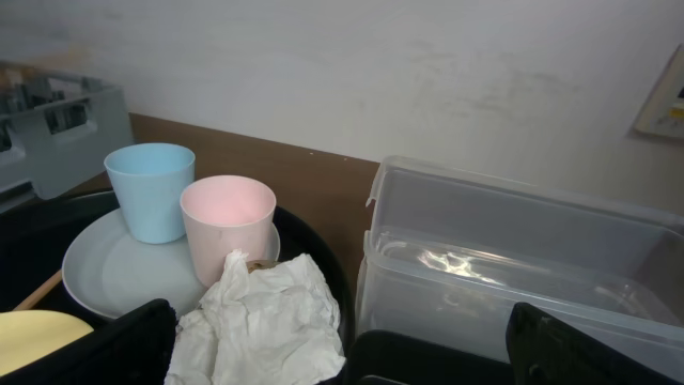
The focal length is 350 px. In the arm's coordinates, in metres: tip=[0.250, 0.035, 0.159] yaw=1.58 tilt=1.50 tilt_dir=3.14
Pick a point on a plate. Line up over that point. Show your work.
Plate: pixel (122, 272)
Going straight down, the gripper lands: below the picture
Error right in the picture ≈ -0.179 m
Error up in the picture ≈ 0.174 m
Picture right, in the arm's axes = (cos(yaw), sin(yaw)) = (cos(1.58), sin(1.58)) = (-0.009, 1.000)
Picture up, in the arm's axes = (-sin(yaw), cos(yaw)) = (-1.000, -0.009)
Move = error right × picture right + error up × picture up = -0.179 × (-0.009, 1.000) + 0.174 × (-1.000, -0.009) = (-0.172, -0.181) m
New position = tip + move = (0.250, 0.035) + (-0.172, -0.181) = (0.078, -0.146) m
Length of the move = √((-0.172)² + (-0.181)²) = 0.250 m
Lined up before moving (within 0.02 m)? 0.250 ≥ 0.02, so no
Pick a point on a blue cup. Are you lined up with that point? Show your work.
Blue cup: pixel (139, 165)
Going straight down, the gripper lands: below the picture
Error right in the picture ≈ -0.189 m
Error up in the picture ≈ 0.245 m
Picture right, in the arm's axes = (cos(yaw), sin(yaw)) = (cos(1.58), sin(1.58)) = (-0.009, 1.000)
Picture up, in the arm's axes = (-sin(yaw), cos(yaw)) = (-1.000, -0.009)
Move = error right × picture right + error up × picture up = -0.189 × (-0.009, 1.000) + 0.245 × (-1.000, -0.009) = (-0.243, -0.191) m
New position = tip + move = (0.250, 0.035) + (-0.243, -0.191) = (0.007, -0.156) m
Length of the move = √((-0.243)² + (-0.191)²) = 0.309 m
Lined up (within 0.02 m)? 0.309 ≥ 0.02, so no
